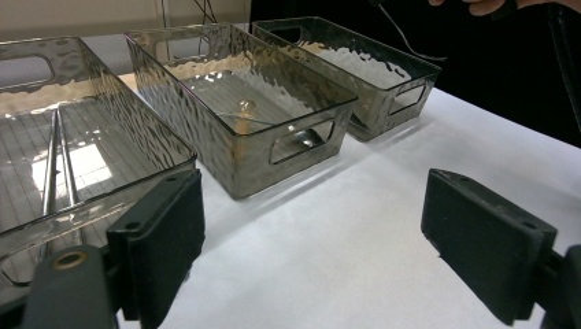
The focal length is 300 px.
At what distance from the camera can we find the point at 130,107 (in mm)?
279

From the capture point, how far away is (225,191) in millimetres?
289

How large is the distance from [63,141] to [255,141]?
0.217 metres

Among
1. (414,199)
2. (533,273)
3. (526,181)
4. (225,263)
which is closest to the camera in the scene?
(533,273)

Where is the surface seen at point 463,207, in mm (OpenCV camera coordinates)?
(46, 11, 79)

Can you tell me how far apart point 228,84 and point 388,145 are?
0.840 ft

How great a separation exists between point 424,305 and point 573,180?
330mm

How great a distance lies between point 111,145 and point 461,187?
0.332m

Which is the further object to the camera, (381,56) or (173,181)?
(381,56)

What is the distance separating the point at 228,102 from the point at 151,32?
131 mm

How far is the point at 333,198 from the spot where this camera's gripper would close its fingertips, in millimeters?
194

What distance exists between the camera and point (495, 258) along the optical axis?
70 mm

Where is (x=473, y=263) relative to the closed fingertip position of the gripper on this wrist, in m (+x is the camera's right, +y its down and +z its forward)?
(0.038, 0.018, -0.037)

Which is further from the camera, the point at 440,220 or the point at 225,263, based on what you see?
the point at 225,263

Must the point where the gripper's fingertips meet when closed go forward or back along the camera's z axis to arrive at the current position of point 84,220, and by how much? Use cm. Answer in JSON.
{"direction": "forward", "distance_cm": 5.6}

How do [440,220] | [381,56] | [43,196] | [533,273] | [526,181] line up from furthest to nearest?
[381,56] → [526,181] → [43,196] → [440,220] → [533,273]

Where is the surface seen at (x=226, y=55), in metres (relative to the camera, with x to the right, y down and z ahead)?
(-0.102, -0.174, 0.474)

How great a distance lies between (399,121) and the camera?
0.423 metres

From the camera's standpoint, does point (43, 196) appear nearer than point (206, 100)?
Yes

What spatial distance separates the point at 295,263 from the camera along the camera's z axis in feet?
0.786

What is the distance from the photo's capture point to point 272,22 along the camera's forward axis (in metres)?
0.500

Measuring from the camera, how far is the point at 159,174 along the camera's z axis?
190mm

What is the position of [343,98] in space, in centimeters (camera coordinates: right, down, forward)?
(5.8, -7.4, 33.0)

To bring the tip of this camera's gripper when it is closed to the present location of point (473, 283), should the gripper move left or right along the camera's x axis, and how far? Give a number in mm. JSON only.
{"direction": "right", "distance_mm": 38}

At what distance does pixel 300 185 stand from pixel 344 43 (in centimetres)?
33.9

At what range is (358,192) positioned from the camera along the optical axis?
0.315 metres

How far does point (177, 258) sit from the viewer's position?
7.3 centimetres
